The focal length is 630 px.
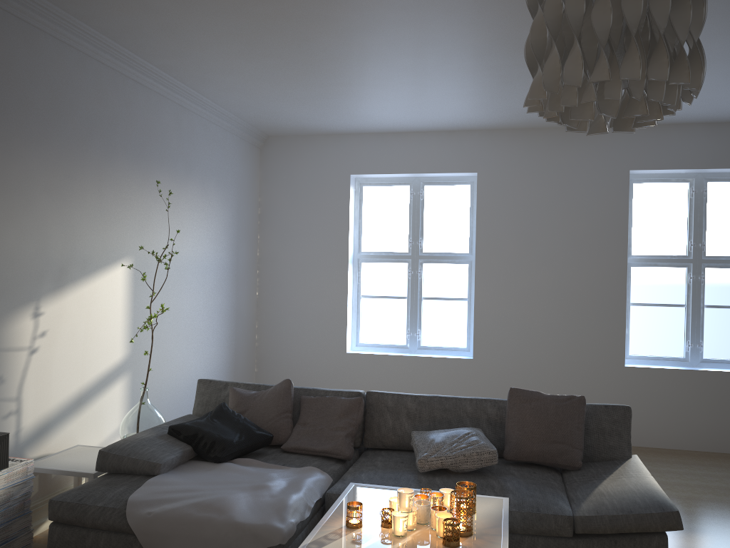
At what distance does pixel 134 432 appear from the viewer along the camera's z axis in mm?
3717

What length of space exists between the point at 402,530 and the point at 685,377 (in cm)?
415

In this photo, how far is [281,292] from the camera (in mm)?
6227

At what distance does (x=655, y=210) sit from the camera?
5.70 meters

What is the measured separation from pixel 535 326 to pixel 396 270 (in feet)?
4.70

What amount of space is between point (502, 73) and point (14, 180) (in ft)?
9.84

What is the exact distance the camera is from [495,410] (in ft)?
11.6

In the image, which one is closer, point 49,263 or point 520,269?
point 49,263

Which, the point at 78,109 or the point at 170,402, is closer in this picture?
the point at 78,109

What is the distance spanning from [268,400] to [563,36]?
2858 millimetres

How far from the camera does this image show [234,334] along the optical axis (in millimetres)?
5786

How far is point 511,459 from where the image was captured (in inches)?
130

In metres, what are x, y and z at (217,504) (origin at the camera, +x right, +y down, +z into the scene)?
(-0.61, 0.91, 2.61)

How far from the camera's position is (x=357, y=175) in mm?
6086

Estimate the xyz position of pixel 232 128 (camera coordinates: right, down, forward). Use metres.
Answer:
(-1.17, -1.37, 5.57)

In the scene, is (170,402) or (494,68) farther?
(170,402)

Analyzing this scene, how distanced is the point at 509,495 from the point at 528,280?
315 centimetres

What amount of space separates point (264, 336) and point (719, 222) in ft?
14.2

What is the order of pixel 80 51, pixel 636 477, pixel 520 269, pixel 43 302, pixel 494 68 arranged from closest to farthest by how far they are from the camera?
1. pixel 636 477
2. pixel 43 302
3. pixel 80 51
4. pixel 494 68
5. pixel 520 269

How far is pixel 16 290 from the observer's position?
322 centimetres

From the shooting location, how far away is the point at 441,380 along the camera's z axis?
19.3ft

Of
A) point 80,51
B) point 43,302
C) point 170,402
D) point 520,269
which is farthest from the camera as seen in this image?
point 520,269

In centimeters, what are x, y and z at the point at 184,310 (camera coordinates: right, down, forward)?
(-140, 21, 489)
